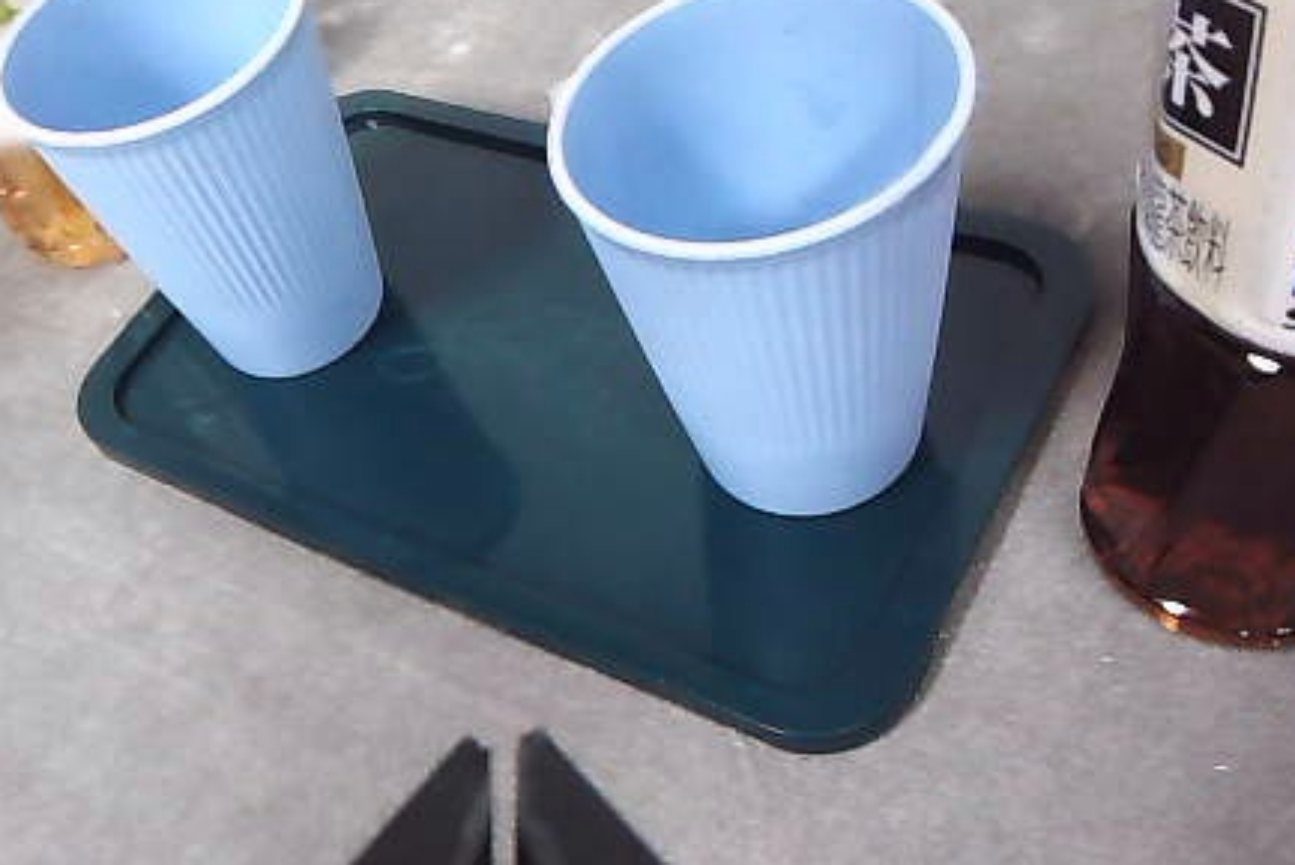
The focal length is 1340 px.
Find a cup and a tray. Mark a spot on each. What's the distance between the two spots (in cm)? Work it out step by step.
Cup: at (755, 148), depth ≈ 31.8 cm
Tray: at (488, 459), depth ≈ 36.8 cm
Gap in the image plane ≈ 9.7 cm
Depth gap = 36.8 − 31.8 = 5.0 cm
Total distance = √(gap in the image plane² + depth gap²) = √(9.7² + 5.0²) = 10.9 cm
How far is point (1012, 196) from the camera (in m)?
0.38
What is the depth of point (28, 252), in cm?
48.0
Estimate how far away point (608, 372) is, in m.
0.38
